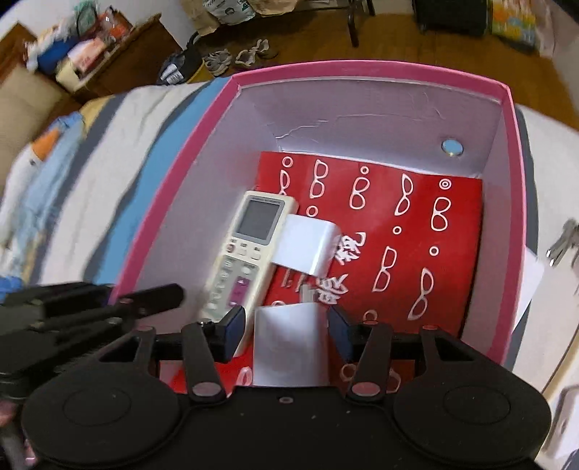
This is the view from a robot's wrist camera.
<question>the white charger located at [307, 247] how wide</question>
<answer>4.3 cm</answer>
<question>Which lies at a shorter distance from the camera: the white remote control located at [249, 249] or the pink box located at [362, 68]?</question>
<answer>The pink box</answer>
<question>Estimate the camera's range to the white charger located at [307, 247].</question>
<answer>19.1 cm</answer>
